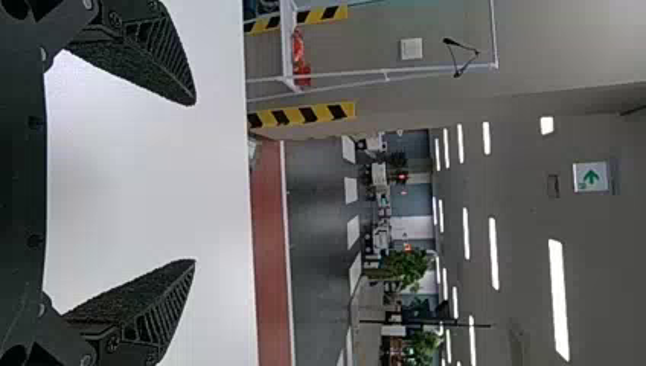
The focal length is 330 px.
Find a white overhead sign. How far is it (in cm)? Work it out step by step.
Position in the image: (590, 171)
Endpoints: (591, 162), (591, 191)
Size in pixels = 191 - 162 = 29 px
Actual size ~ 22.7 cm
Distance = focal length * actual size / size in pixels = 330 * 22.7 / 29 = 258.3 cm
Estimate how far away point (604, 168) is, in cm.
253.4
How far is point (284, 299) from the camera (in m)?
3.119
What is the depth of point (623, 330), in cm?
256.3
